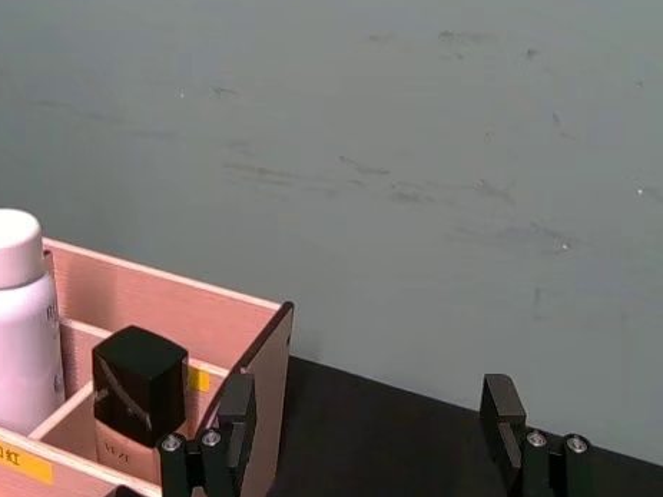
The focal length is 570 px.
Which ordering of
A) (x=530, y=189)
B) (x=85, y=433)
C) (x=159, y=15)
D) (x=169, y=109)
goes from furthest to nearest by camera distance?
(x=169, y=109) > (x=159, y=15) > (x=530, y=189) > (x=85, y=433)

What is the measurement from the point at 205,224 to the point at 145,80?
0.130m

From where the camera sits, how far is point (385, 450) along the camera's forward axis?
41.9 cm

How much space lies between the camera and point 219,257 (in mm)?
506

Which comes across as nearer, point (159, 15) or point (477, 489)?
point (477, 489)

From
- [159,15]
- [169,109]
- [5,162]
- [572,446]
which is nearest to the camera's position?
[572,446]

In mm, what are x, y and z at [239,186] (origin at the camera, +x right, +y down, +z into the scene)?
(-76, -52, 471)

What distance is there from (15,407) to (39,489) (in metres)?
0.043

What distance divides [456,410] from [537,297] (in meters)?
0.117

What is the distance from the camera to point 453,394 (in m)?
0.488

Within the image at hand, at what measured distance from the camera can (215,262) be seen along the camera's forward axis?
0.510 m

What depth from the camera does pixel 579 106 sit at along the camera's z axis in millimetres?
363

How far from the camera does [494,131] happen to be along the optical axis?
38.7cm

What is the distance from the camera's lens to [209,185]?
0.479m

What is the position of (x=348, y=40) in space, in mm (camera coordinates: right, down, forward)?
(12, -148, 393)

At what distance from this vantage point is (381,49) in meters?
0.388

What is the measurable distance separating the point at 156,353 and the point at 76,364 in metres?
0.086

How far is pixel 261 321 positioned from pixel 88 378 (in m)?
0.101

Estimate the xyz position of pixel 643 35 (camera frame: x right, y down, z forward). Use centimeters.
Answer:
(19.3, -13.2, 33.4)

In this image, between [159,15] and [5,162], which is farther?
[5,162]

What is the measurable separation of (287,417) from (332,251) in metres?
0.134

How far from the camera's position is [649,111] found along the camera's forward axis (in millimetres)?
351

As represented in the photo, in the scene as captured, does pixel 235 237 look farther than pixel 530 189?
Yes
